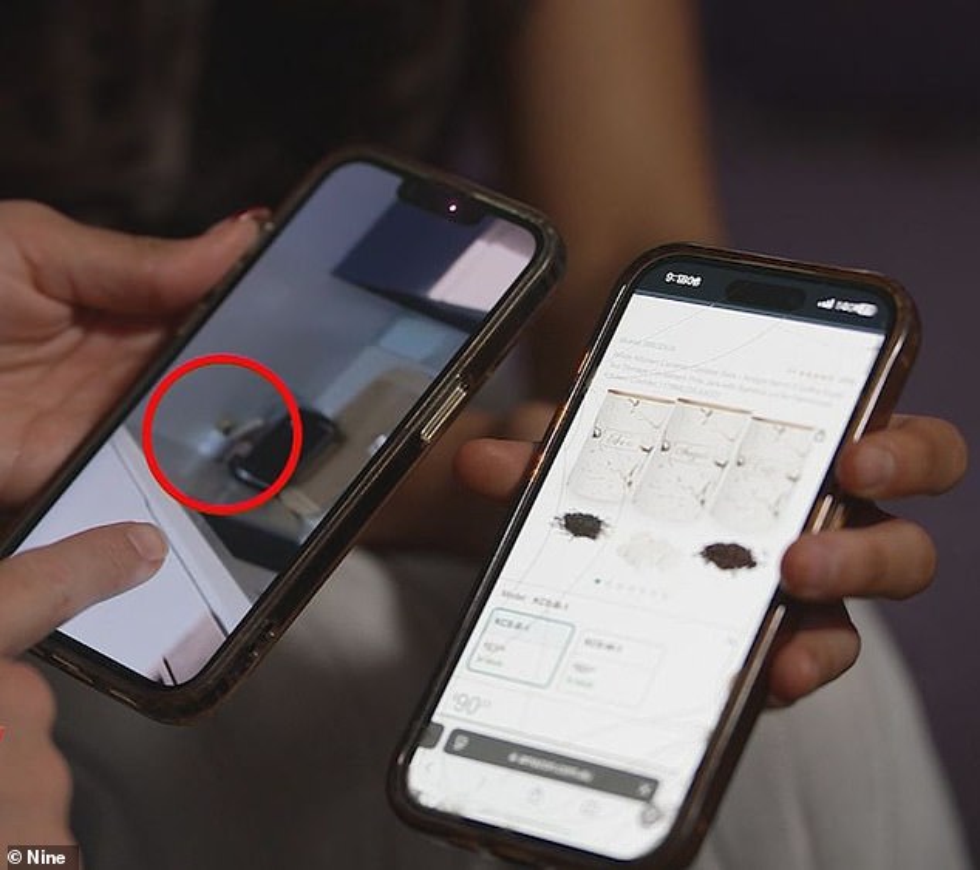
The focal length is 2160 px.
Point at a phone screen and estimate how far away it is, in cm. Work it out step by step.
Pixel: (646, 555)
Edges: (507, 829), (790, 277)
Span in pixels = √((790 − 507)² + (829 − 277)²) = 620 px
Physical span ≈ 14.0 cm
Distance from the camera = focal length × physical span ÷ span in pixels = 2160 × 14.0 ÷ 620 = 48.8 cm
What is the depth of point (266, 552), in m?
0.53
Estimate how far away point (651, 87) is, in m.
0.71
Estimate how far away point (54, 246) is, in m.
0.60
